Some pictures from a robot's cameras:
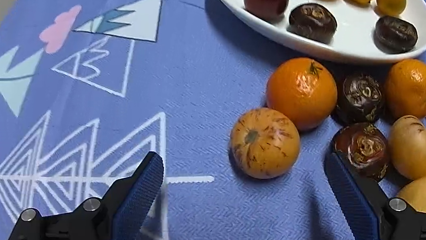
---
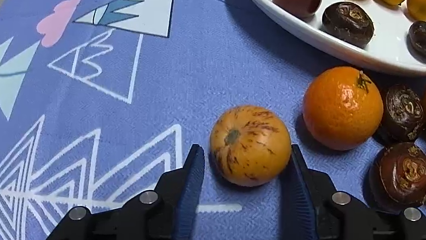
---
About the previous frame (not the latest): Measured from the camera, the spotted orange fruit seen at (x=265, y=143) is five inches away.
